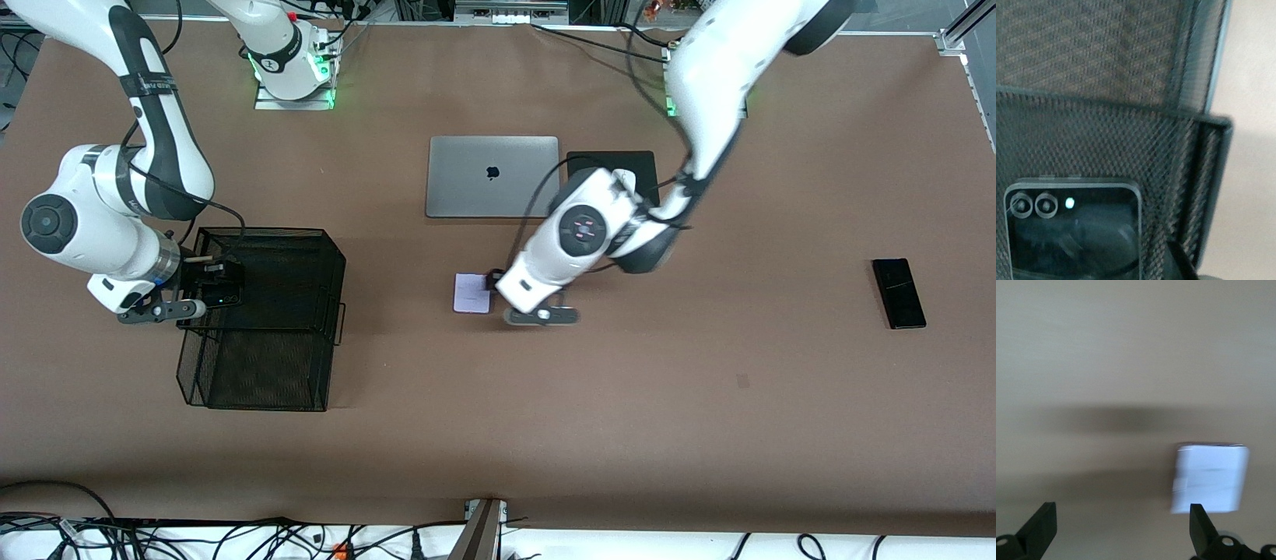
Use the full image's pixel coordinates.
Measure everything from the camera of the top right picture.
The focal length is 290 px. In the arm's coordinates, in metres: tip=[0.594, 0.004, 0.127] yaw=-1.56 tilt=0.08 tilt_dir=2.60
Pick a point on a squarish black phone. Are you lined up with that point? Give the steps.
Squarish black phone: at (1073, 250)
Spot straight below the gripper: (1082, 248)
Offset right in the picture ≈ -0.003 m
Offset up in the picture ≈ 0.004 m
Picture right, in the arm's axes = (cos(yaw), sin(yaw)) = (cos(-1.56), sin(-1.56)) = (0.011, -1.000)
Picture up, in the arm's axes = (-sin(yaw), cos(yaw)) = (1.000, 0.011)
Move = offset right × picture right + offset up × picture up = -0.003 × (0.011, -1.000) + 0.004 × (1.000, 0.011) = (0.004, 0.003) m
Goal = tip + move = (0.594, 0.004) + (0.004, 0.003) = (0.598, 0.007) m
Distance to move = √(0.004² + 0.003²) = 0.005 m
Lined up (within 0.02 m)? 0.005 < 0.02, so yes
